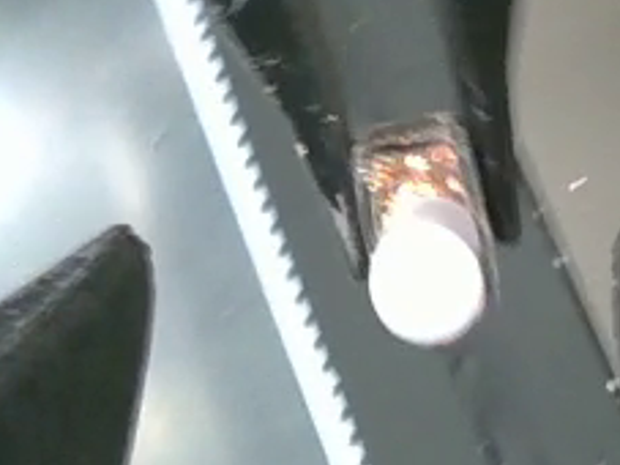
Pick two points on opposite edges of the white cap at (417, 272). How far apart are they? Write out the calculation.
Actual size ~ 1.6 cm
Edge pixels: (370, 272), (484, 272)
Size in pixels = 484 - 370 = 114 px
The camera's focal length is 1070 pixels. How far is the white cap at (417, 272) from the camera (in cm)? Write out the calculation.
Depth = focal length * actual size / size in pixels = 1070 * 1.6 / 114 = 15.0 cm
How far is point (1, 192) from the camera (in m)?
0.542
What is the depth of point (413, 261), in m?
0.147
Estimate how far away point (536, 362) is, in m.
0.437
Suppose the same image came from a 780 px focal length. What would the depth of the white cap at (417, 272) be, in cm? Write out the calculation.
Depth = focal length * actual size / size in pixels = 780 * 1.6 / 114 = 10.9 cm
